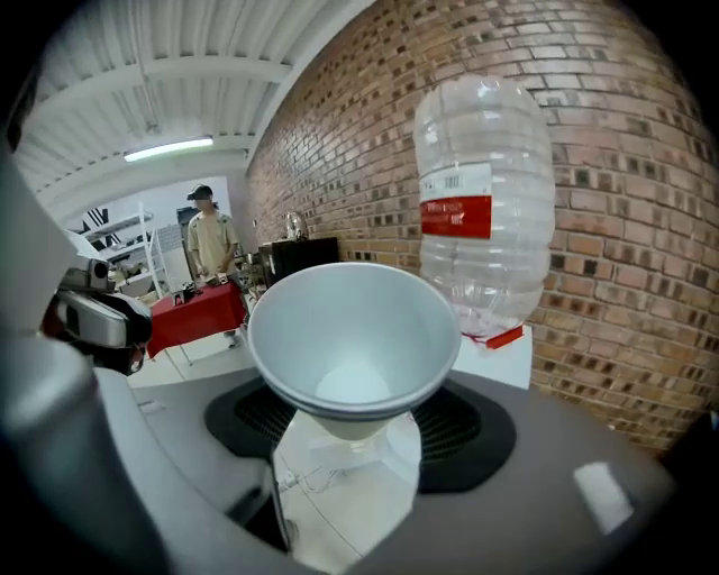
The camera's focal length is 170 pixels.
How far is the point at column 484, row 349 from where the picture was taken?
Approximately 10 inches.

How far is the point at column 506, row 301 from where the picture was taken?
Approximately 8 inches.

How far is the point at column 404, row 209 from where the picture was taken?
Approximately 26 inches.

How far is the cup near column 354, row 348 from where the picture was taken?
Approximately 4 inches.

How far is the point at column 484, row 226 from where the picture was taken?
Approximately 7 inches.

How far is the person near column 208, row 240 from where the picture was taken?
Approximately 54 inches.

